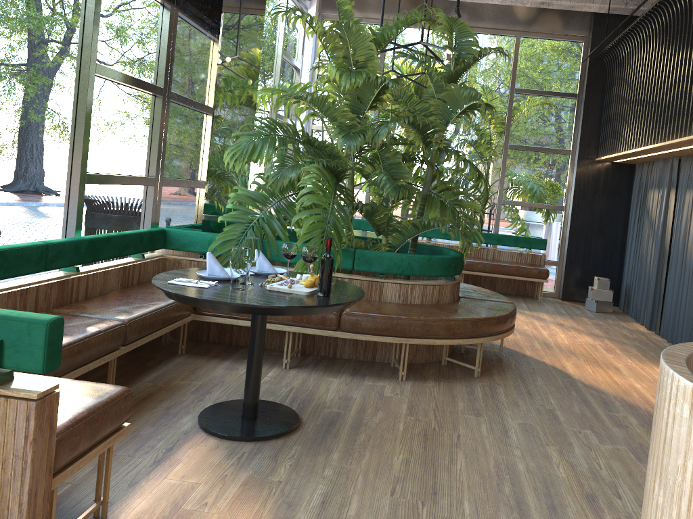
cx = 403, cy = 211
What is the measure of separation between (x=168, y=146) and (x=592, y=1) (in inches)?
225

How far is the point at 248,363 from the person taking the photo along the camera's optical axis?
3.20 meters

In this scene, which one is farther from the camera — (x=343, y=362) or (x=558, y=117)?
(x=558, y=117)

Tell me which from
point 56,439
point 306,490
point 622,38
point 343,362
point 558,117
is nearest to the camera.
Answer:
point 56,439

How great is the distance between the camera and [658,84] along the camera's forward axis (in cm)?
631

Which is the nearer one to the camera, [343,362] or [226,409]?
[226,409]

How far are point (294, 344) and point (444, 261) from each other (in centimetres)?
133

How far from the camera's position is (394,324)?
4.09 metres

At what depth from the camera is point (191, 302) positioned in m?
2.74

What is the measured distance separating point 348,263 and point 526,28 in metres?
5.49

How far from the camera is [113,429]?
2.20m

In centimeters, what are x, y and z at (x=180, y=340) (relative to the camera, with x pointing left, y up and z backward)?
(158, -91, -426)

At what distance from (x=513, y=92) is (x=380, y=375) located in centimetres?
555

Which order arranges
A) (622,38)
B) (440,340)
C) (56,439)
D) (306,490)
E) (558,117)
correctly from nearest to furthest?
1. (56,439)
2. (306,490)
3. (440,340)
4. (622,38)
5. (558,117)

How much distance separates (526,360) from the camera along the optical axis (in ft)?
16.7

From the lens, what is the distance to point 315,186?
4.44m

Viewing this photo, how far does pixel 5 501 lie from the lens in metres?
1.74

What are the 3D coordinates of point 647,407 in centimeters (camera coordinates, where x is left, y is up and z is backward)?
(-169, -136, -417)

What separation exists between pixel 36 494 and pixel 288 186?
3.40 meters

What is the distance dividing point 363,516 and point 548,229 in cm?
680

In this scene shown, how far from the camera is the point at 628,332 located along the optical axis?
6726 millimetres

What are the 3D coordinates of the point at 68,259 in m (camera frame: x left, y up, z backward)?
(1.94, -0.28, -3.47)
